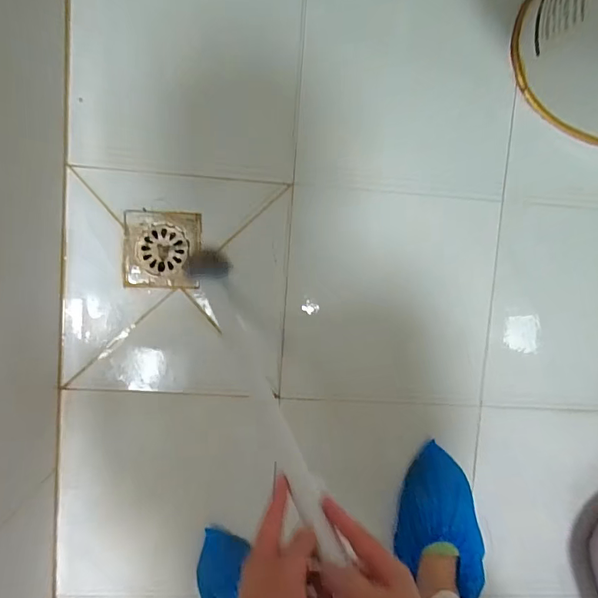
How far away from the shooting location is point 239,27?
0.537 m

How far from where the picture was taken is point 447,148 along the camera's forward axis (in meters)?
0.631

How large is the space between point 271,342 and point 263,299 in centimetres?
6.1

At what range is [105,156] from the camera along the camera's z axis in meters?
0.570

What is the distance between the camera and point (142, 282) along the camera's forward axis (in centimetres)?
59.4

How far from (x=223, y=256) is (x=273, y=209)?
9.3 cm

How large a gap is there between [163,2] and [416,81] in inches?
13.55

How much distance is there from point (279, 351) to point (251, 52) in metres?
0.389

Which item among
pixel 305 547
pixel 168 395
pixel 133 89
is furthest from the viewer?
pixel 168 395

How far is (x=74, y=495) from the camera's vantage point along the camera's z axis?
0.612 m

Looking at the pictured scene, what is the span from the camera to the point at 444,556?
592mm

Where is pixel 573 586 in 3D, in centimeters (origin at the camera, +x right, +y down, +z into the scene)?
(42.8, 44.8, 68.3)

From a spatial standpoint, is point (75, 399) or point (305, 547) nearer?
point (305, 547)

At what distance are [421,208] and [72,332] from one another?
523 millimetres

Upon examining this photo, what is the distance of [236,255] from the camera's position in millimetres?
596

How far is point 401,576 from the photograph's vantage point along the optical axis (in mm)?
326

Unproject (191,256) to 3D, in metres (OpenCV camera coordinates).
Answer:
(-0.146, -0.057, 0.597)

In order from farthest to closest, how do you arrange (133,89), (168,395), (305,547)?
(168,395) → (133,89) → (305,547)

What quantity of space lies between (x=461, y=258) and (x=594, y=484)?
407mm

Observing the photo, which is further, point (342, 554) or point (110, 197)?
point (110, 197)

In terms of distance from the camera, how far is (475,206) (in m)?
0.629

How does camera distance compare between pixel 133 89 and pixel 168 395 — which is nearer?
pixel 133 89

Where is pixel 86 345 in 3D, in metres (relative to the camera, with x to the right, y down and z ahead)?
(-0.285, 0.062, 0.589)
